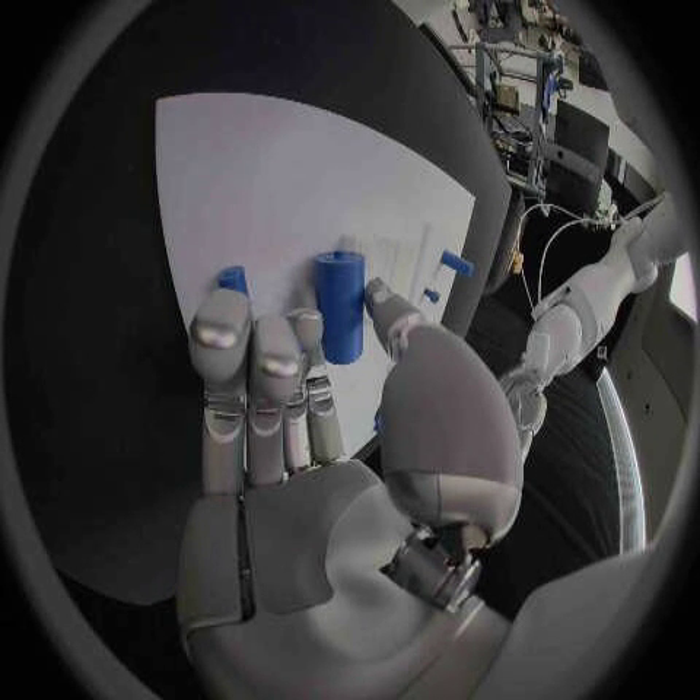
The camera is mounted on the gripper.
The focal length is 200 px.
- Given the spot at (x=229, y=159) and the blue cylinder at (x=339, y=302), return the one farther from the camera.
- The blue cylinder at (x=339, y=302) is further away.
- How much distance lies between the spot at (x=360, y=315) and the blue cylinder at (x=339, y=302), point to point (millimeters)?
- Around 20 millimetres, point to point.
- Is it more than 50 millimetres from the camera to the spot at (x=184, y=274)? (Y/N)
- Y.
